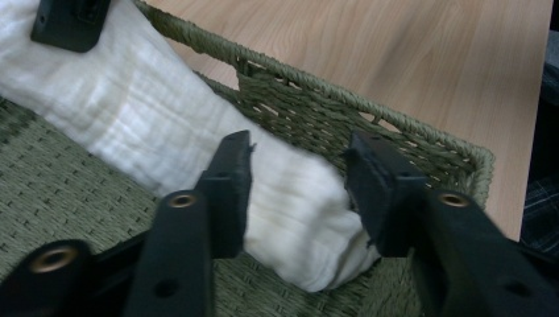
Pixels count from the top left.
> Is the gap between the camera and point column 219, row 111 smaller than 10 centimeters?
no
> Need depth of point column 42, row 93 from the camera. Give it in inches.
5.2 inches or so.
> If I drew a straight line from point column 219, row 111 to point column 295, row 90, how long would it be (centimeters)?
My estimate is 4.7 centimeters.
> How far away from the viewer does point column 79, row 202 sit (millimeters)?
About 238 millimeters.
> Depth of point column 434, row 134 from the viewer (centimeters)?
15.0 centimeters or so.
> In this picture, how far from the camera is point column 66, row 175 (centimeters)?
The camera is 24.7 centimeters from point column 66, row 175.
